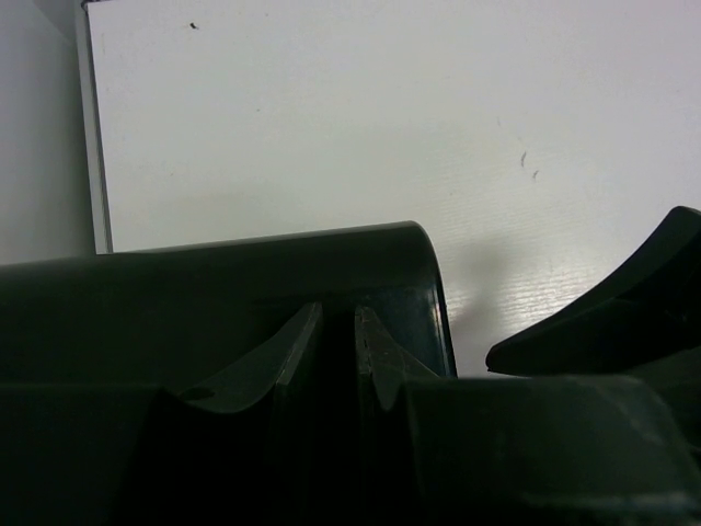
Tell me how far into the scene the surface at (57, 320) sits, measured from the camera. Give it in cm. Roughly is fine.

14 cm

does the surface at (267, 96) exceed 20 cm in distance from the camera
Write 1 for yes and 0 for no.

1

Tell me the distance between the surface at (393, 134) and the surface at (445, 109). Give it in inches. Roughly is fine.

2 in

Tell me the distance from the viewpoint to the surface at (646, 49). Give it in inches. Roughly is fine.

15 in

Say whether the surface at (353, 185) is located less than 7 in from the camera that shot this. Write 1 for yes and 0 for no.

0

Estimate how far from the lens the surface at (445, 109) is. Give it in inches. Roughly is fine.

14 in

